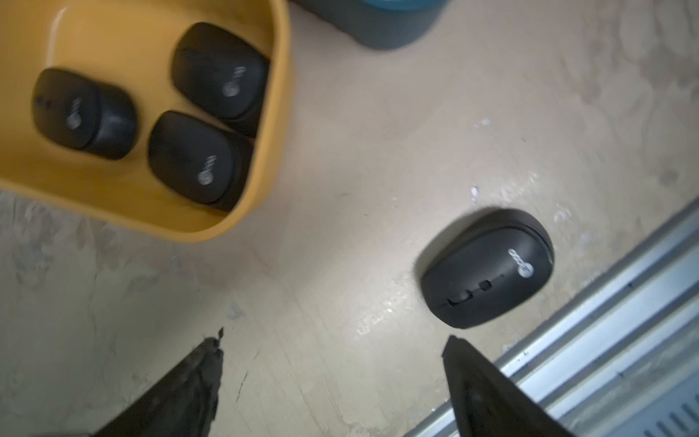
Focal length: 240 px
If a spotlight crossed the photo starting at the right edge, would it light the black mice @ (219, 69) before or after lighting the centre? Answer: after
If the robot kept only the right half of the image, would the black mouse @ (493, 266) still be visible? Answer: yes
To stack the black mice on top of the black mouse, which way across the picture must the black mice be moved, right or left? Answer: right
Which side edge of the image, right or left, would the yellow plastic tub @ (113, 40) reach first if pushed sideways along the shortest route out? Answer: left
